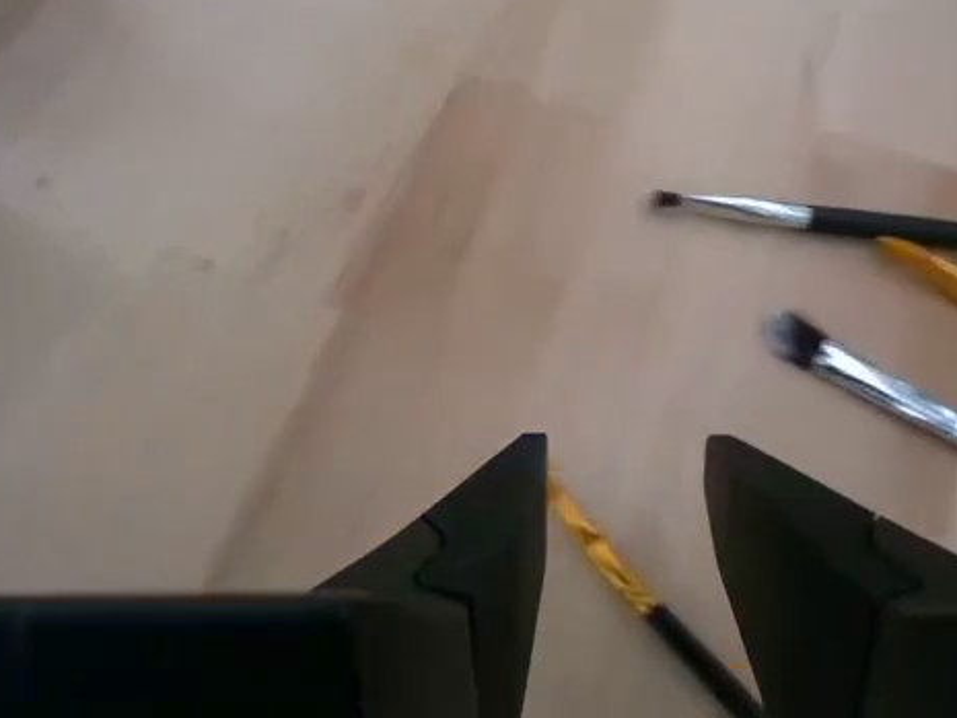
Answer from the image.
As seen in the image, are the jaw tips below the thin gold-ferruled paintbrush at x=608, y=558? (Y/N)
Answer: N.
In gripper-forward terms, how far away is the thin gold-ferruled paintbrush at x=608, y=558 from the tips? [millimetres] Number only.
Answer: 12
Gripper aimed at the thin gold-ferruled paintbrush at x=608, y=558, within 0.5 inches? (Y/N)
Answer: N.
